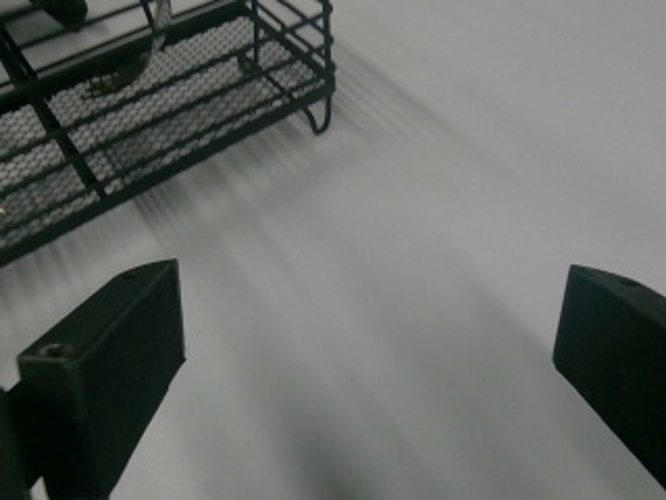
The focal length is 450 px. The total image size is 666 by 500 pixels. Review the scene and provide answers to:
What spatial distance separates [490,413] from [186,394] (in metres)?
0.101

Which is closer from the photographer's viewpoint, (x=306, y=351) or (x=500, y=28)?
(x=306, y=351)

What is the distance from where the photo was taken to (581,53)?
0.800ft

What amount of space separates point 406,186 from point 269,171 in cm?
6.2

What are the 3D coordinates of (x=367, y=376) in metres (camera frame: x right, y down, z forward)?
(0.012, 0.043, 0.154)

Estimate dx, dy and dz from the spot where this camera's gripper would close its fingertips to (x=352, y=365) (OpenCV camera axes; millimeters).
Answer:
(0, 33, 44)

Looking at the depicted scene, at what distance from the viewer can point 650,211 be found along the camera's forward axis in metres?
0.187

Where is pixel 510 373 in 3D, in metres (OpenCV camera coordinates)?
(0.060, 0.042, 0.153)

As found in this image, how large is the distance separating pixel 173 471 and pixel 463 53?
239 mm

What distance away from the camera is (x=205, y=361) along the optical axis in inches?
6.25

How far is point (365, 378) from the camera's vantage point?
15.4 cm

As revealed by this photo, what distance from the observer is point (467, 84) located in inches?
9.15

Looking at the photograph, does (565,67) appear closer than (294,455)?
No

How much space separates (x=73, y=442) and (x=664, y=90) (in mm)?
280

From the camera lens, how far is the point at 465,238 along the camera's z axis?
7.20 inches

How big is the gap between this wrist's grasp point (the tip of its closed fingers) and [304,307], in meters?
0.060

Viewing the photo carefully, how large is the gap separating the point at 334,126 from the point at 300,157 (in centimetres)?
2.5

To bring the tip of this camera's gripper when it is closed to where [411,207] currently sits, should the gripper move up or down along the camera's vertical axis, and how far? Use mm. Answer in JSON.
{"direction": "up", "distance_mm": 24}

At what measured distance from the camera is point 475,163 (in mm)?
204

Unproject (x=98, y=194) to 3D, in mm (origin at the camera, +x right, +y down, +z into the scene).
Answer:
(-82, -19, 156)

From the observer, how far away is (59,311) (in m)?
0.170

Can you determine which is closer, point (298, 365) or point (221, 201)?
point (298, 365)

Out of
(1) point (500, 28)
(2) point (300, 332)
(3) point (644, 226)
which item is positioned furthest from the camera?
(1) point (500, 28)

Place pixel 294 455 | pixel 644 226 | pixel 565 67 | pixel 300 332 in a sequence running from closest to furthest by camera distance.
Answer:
pixel 294 455, pixel 300 332, pixel 644 226, pixel 565 67

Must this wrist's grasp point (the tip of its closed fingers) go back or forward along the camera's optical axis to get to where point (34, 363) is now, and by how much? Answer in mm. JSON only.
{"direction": "back", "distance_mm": 55}

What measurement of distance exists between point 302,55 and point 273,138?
0.131 ft

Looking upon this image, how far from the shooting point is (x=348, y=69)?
242 mm
